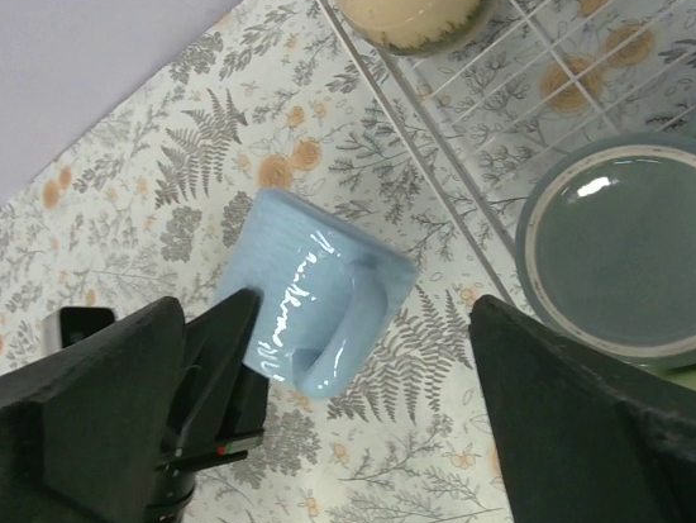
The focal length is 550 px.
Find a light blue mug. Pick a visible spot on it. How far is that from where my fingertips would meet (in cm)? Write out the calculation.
Where the fingertips would meet: at (326, 308), depth ≈ 14.9 cm
Light blue mug: at (329, 277), depth ≈ 26.1 cm
Ahead = object depth - fingertip depth = 26.1 - 14.9 = 11.2 cm
Right of the fingertips ≈ 0.1 cm
Down from the fingertips ≈ -0.1 cm
Total distance = √(ahead² + right² + down²) = √(11.2² + 0.1² + (-0.1)²) = 11.2 cm
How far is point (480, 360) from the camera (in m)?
0.14
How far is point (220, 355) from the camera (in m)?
0.27
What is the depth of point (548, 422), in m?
0.10
